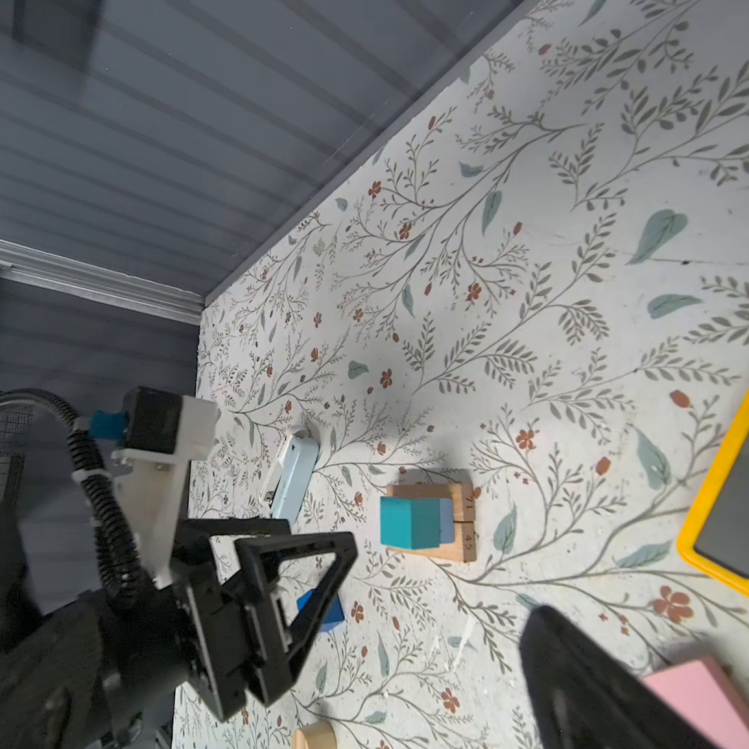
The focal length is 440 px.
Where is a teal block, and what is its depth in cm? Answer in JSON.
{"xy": [408, 517], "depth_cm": 28.6}
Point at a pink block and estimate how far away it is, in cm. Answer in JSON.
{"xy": [693, 687], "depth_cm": 19.5}
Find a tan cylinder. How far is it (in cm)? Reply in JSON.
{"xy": [313, 738], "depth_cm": 38.9}
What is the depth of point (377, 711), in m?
0.360
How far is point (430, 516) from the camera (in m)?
0.294
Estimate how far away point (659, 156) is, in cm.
24.8
